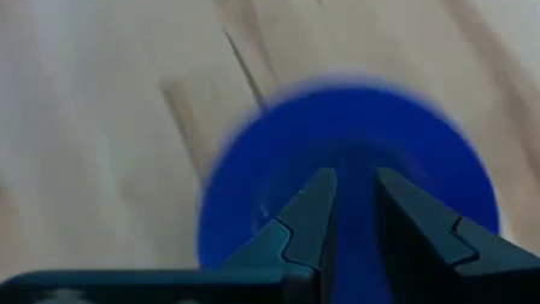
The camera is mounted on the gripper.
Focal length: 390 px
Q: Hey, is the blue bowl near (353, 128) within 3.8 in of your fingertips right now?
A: Yes
